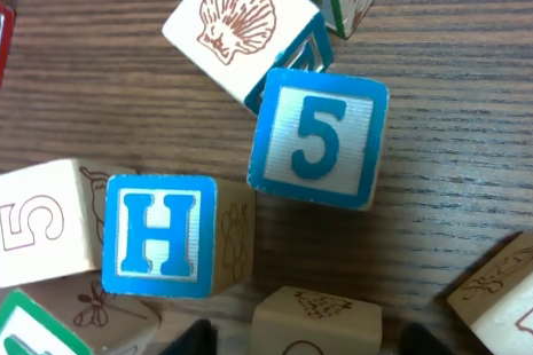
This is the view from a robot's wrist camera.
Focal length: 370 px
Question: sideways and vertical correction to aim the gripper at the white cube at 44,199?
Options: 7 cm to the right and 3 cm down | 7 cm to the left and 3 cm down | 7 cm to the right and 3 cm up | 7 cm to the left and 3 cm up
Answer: 7 cm to the left and 3 cm up

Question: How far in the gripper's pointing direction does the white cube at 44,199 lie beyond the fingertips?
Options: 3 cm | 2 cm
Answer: 2 cm

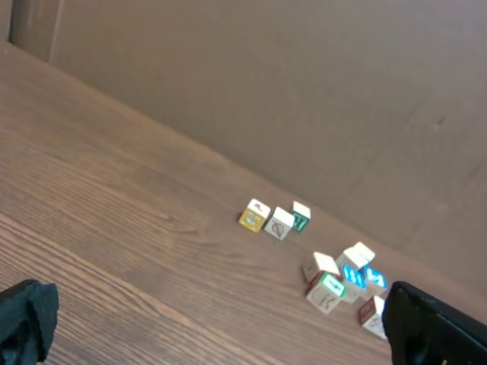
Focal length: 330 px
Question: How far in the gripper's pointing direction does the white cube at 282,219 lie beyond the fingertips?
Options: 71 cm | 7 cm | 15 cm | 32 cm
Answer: 32 cm

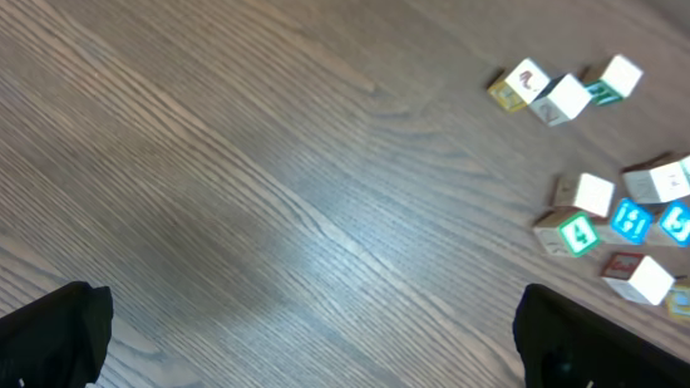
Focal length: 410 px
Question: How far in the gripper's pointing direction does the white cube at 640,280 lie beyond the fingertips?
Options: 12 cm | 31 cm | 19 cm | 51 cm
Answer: 19 cm

